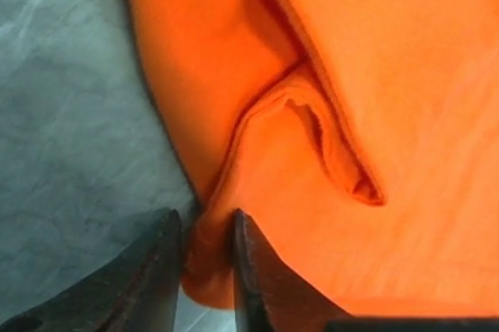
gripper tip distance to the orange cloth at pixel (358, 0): 7.3 cm
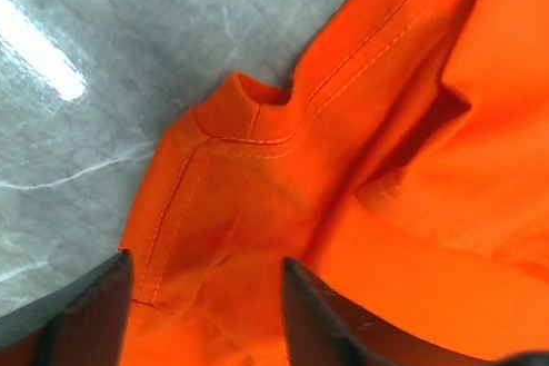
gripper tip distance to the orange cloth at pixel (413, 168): 10.3 cm
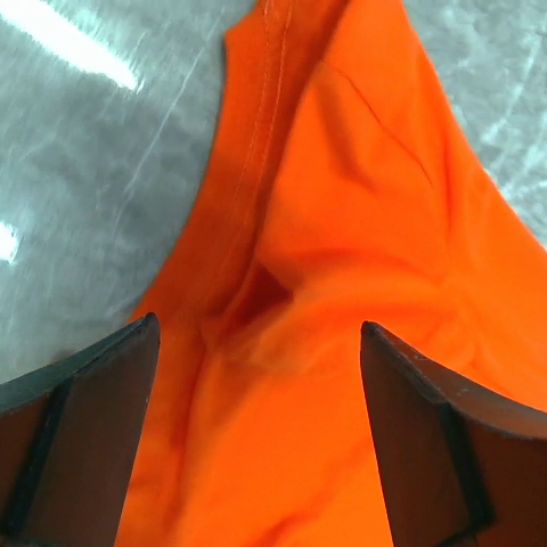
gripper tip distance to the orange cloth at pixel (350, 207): 10.5 cm
